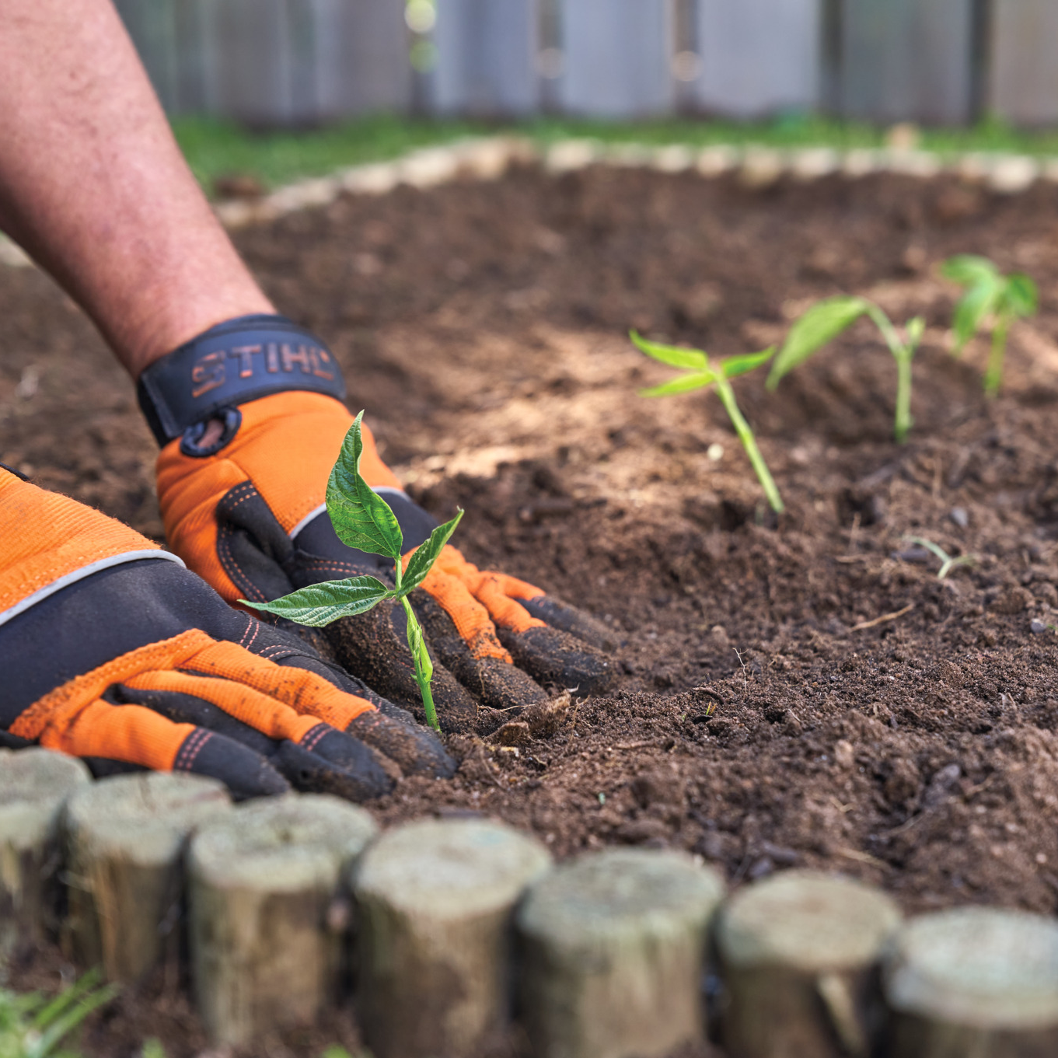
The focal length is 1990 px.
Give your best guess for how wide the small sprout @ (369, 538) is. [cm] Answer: approximately 8.1 cm
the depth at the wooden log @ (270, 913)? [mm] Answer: approximately 639 mm
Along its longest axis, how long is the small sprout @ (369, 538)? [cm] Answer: approximately 12.2 cm
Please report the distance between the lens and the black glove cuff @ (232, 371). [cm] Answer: approximately 91.0 cm
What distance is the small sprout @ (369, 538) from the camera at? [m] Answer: approximately 0.774 m
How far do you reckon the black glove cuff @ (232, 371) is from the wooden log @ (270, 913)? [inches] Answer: approximately 13.4 in
